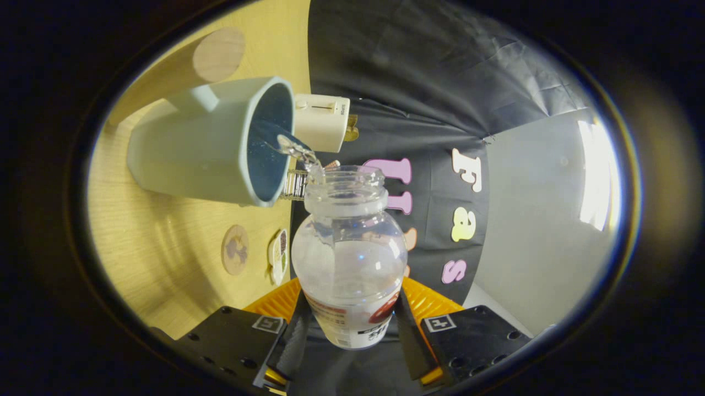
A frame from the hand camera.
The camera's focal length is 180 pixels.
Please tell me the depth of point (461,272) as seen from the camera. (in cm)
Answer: Close to 106.6 centimeters.
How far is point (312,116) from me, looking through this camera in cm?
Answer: Around 35.7 centimeters.
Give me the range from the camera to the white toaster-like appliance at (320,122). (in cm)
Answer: Its depth is about 36.8 centimeters.
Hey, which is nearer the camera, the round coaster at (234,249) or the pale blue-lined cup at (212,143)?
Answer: The pale blue-lined cup is closest.
